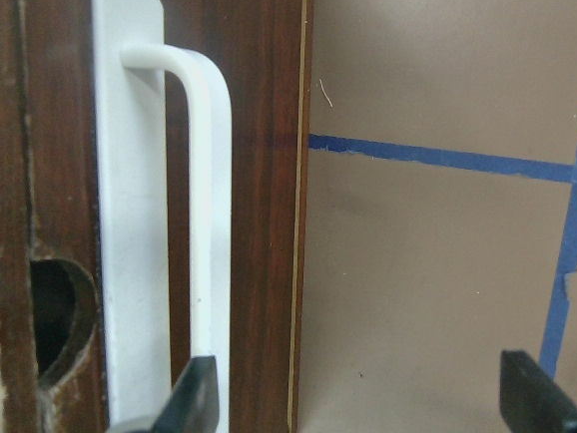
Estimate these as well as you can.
how far away is the white bar handle at (141, 204) from the camera in this shot
Use inches. Write numbers in words.
Six inches.
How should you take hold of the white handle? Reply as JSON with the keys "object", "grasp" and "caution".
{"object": "white handle", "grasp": "close the fingers around the straight part of the bar, one on each side", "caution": "line up with the bar first and pull gently so the fingers don't scrape the wood"}
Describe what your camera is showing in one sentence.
A white bar handle is mounted on dark brown wood with a round hole at the left, next to a plain tan surface marked with blue strips, and dark gripper fingertips show at the bottom.
Is the white bar handle at (141, 204) positioned to the left or right of the gripper in this frame?
Left.
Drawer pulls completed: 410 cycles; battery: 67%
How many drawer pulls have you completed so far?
410 cycles
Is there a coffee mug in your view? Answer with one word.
No
